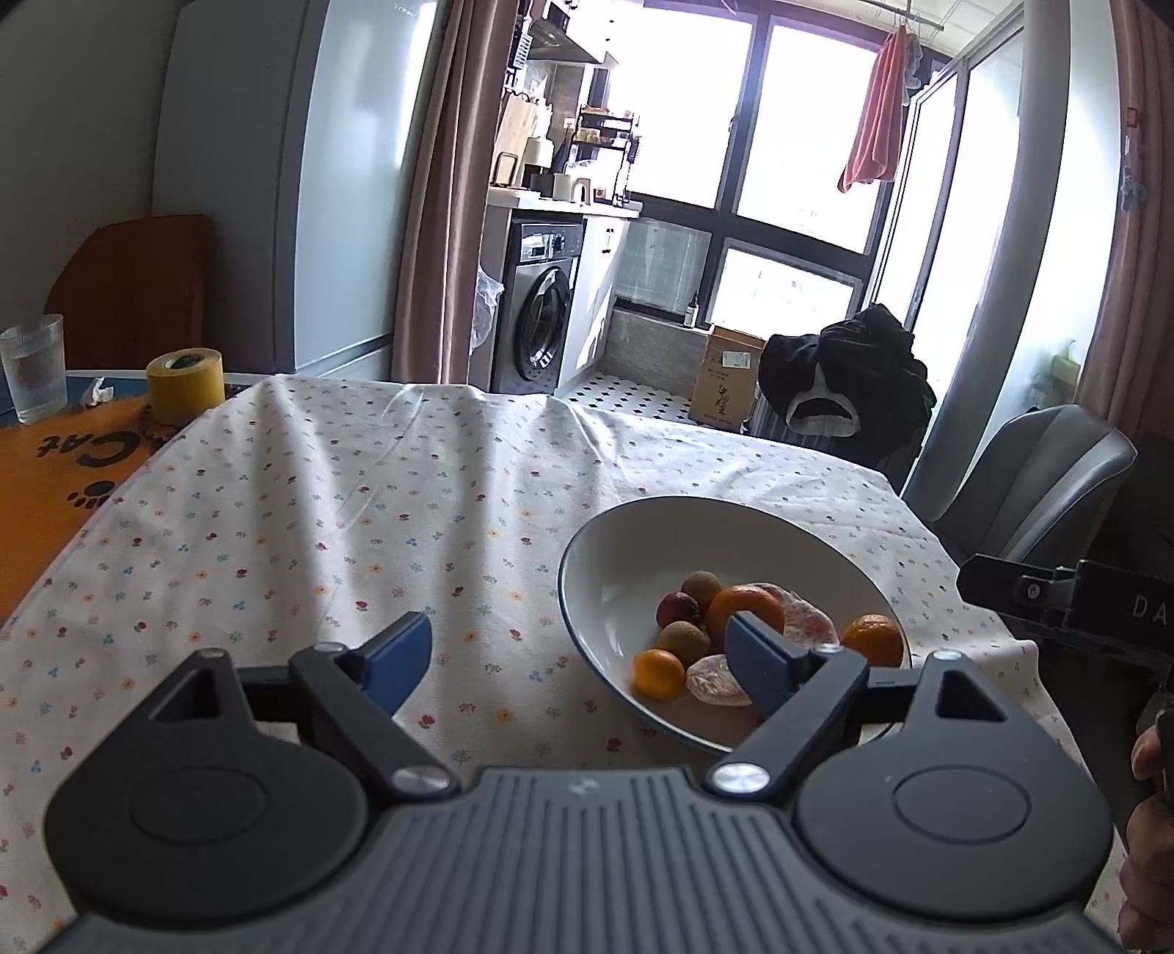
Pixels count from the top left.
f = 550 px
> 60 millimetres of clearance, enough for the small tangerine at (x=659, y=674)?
Yes
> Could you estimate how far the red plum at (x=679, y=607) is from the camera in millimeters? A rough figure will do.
289 millimetres
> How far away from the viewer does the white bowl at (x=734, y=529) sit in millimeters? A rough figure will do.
360 millimetres
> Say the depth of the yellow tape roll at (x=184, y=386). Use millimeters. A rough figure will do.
391 millimetres
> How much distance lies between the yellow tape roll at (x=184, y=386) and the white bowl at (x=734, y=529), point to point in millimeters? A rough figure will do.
478 millimetres
